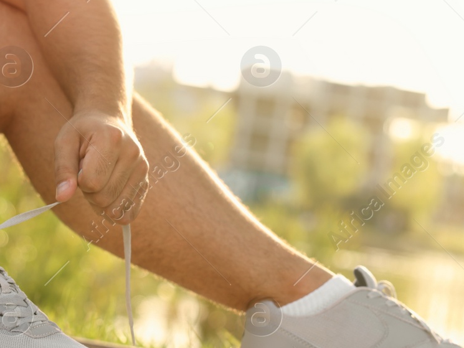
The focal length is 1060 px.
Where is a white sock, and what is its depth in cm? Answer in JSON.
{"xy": [319, 297], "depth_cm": 103.9}
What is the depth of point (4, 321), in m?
0.92
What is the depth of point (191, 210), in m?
1.07
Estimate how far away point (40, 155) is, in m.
1.08
